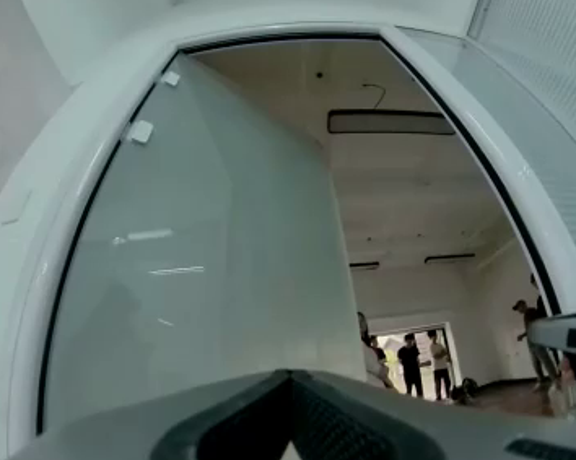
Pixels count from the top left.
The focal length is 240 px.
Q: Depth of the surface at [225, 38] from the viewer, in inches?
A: It's roughly 36.5 in from the lens.
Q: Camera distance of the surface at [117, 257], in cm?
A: Somewhere near 46.6 cm.
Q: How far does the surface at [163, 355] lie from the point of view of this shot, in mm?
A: 439 mm or so.
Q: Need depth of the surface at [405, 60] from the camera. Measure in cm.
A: I'd say 76.5 cm.
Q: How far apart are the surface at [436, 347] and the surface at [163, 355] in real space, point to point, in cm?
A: The distance is about 673.4 cm.
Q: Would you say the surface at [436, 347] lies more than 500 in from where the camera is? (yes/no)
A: no
